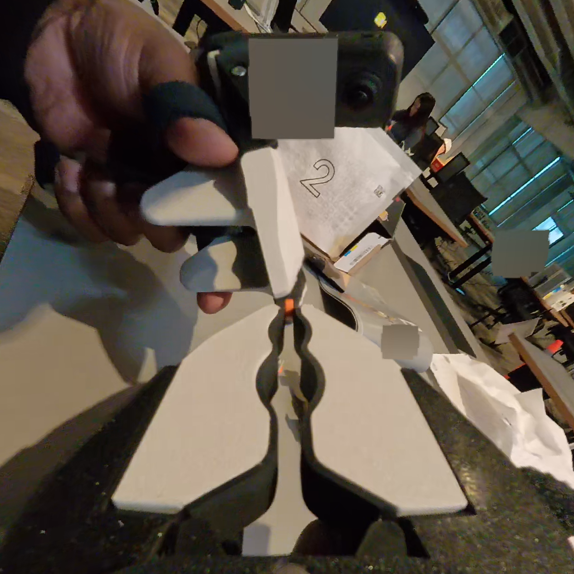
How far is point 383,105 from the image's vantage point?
8.90 inches

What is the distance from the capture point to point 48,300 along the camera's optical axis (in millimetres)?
195

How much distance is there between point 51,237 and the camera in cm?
22.4

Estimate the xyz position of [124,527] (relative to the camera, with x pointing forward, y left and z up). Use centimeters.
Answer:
(5.5, 2.7, -4.0)

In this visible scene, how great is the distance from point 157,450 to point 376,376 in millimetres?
54

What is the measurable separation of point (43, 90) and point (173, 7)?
12.492 ft

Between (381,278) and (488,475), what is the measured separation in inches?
21.23

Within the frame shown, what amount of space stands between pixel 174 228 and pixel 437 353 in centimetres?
46.7

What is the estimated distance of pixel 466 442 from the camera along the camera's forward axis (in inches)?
2.82

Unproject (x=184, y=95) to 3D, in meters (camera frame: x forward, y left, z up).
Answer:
(0.154, 0.040, 0.072)

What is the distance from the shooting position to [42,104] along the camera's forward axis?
19.5 centimetres

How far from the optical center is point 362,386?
8.7 cm

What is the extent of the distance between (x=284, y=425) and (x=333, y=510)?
0.183 meters

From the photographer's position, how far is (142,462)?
67 mm

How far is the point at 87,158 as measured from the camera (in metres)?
0.194

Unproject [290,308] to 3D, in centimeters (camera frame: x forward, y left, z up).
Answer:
(14.3, -0.2, -1.0)

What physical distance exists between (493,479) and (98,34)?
222mm

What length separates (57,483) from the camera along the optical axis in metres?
0.063
